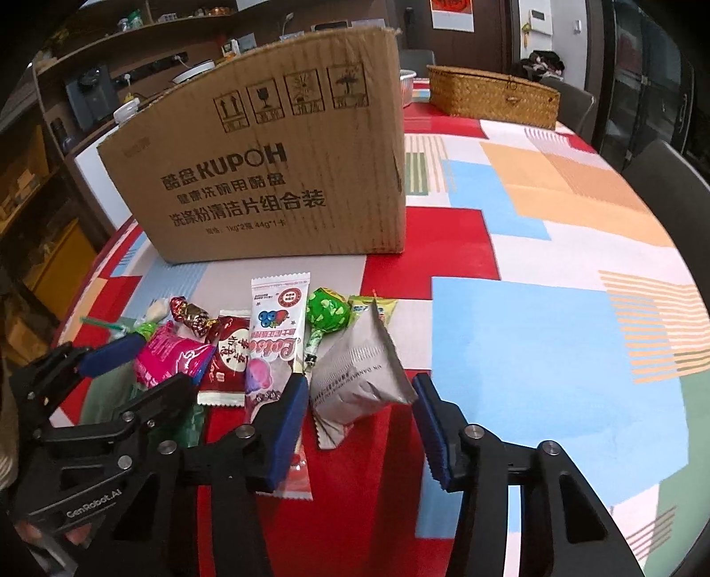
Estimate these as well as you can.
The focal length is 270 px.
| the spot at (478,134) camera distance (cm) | 33 |
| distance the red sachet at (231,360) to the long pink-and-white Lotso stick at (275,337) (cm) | 3 |
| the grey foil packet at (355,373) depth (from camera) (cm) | 11 |
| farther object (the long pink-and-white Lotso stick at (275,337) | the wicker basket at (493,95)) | wicker basket |
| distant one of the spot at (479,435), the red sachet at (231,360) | red sachet at (231,360) |
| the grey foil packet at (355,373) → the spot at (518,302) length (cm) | 12 |
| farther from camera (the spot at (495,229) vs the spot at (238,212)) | spot at (495,229) |
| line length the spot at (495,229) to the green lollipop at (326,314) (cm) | 16 |
